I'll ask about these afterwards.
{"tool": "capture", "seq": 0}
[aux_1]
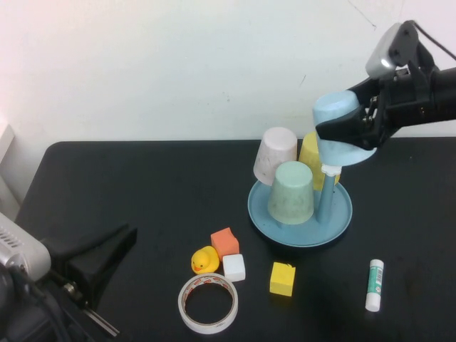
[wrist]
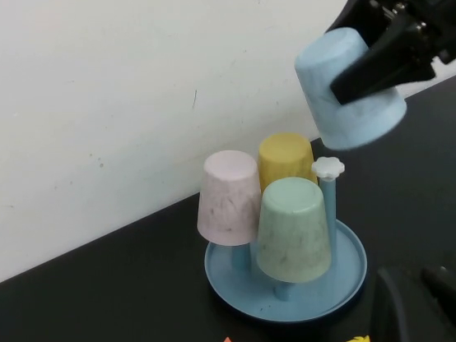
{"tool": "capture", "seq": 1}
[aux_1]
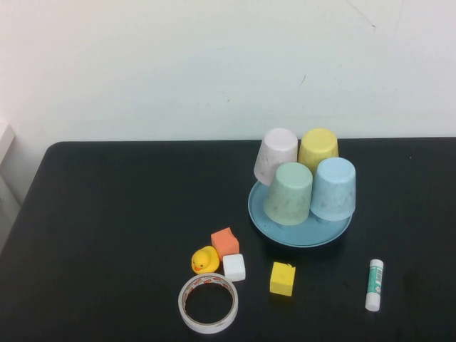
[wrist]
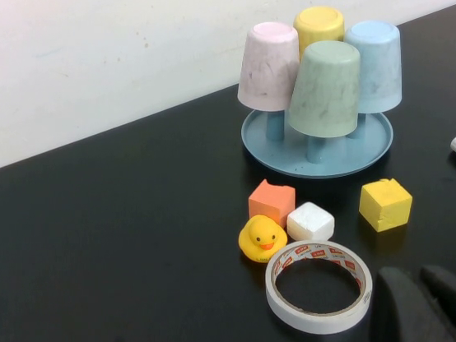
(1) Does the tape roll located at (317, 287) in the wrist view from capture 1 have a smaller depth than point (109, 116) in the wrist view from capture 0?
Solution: yes
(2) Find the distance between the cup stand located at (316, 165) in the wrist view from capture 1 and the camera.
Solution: 24.1 in
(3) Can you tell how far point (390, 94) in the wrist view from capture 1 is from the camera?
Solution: 23.1 in
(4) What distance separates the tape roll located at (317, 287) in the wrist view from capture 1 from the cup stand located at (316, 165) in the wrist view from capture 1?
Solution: 7.6 in
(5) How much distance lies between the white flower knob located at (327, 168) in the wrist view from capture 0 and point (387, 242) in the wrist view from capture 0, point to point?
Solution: 6.9 in
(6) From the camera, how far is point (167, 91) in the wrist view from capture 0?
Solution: 26.6 in
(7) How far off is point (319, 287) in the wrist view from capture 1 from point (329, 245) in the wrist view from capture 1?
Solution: 1.7 in
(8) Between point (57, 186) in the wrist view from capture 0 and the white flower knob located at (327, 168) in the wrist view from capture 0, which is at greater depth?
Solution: point (57, 186) in the wrist view from capture 0
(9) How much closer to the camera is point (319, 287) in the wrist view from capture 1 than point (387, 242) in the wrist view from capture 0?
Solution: 7.2 in
